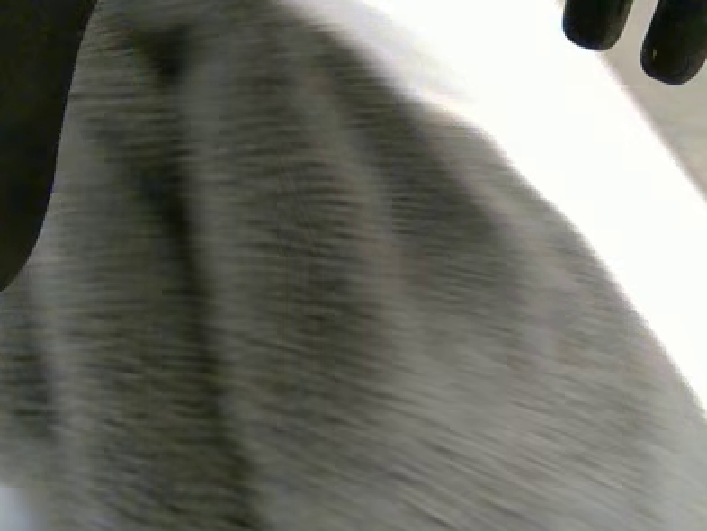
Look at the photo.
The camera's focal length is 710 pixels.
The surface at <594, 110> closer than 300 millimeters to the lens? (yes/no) No.
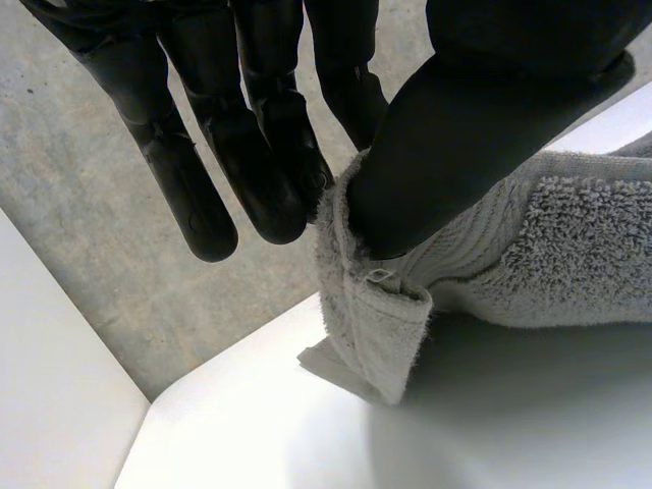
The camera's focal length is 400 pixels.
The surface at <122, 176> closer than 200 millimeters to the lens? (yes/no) No.
